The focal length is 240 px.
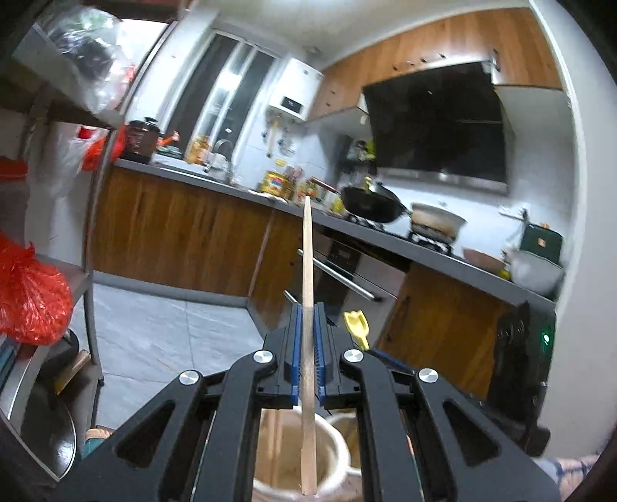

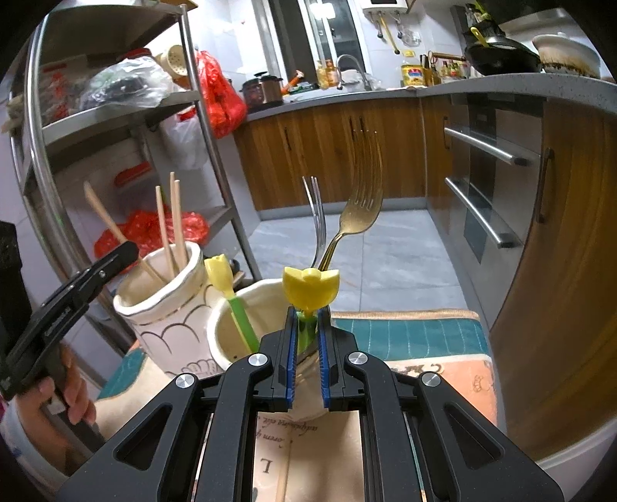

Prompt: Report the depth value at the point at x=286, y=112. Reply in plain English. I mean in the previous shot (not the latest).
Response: Somewhere near 1.71 m.

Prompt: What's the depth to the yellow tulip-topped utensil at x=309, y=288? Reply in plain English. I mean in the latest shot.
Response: The yellow tulip-topped utensil at x=309, y=288 sits about 0.10 m away.

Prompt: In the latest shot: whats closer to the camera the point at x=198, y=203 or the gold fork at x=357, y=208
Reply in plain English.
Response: Going with the gold fork at x=357, y=208.

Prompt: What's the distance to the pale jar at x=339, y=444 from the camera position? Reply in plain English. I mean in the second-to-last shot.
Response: Maybe 0.12 m.

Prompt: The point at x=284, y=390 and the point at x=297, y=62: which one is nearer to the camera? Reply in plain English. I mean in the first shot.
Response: That's the point at x=284, y=390.

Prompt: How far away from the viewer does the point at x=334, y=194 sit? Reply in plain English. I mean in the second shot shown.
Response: The camera is 1.52 m from the point at x=334, y=194.

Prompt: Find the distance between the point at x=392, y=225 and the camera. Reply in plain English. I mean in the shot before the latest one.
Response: 1.36 m or so.

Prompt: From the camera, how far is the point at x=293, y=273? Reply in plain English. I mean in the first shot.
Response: Somewhere near 1.17 m.

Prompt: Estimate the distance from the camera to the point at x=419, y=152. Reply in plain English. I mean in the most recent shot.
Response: I'd estimate 1.23 m.

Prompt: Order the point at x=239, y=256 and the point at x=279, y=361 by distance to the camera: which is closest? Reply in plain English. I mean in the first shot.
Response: The point at x=279, y=361 is closest.

